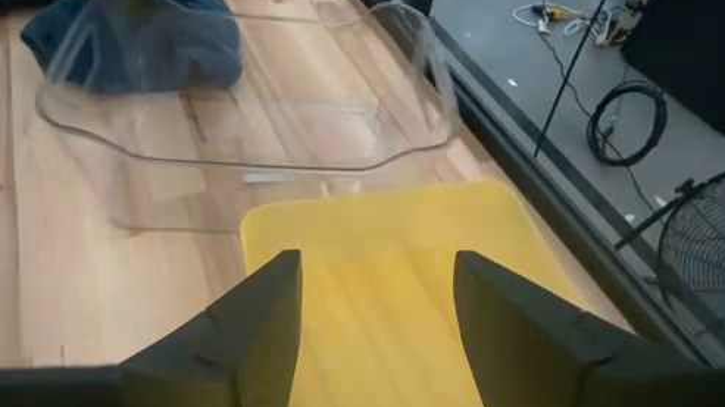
- the point at (719, 222) range from camera: 124.3 cm
- the point at (108, 56) range from camera: 39.5 cm
- the point at (534, 359) range from camera: 7.4 cm
- the point at (365, 318) range from camera: 32.8 cm
- the point at (518, 9) range from camera: 248.0 cm
- the point at (227, 246) range from camera: 34.6 cm
- viewer distance to the point at (466, 16): 236.1 cm
- line length the point at (466, 16) to the point at (365, 318): 232.7 cm
